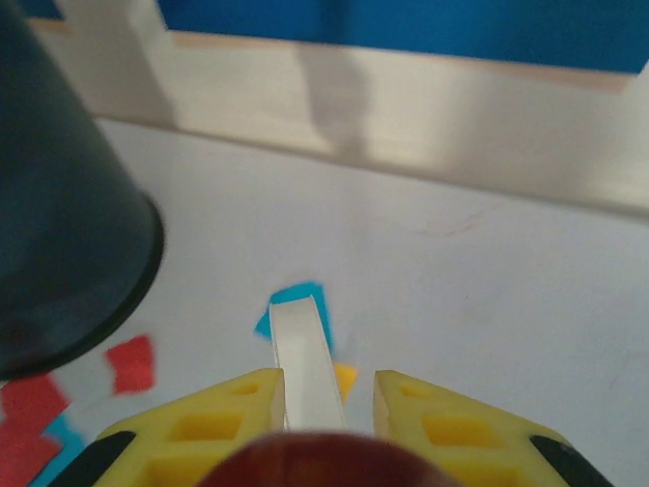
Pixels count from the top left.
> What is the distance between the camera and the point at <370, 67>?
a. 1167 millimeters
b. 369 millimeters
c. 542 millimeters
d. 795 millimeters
b. 369 millimeters
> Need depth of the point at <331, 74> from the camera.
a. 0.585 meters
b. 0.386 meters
b. 0.386 meters
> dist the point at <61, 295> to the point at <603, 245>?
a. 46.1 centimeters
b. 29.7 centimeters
a. 46.1 centimeters
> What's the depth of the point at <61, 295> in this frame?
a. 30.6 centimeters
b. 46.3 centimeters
a. 30.6 centimeters
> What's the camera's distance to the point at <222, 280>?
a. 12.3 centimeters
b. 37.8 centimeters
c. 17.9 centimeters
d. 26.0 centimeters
b. 37.8 centimeters
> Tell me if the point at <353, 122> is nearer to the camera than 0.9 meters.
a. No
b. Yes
b. Yes
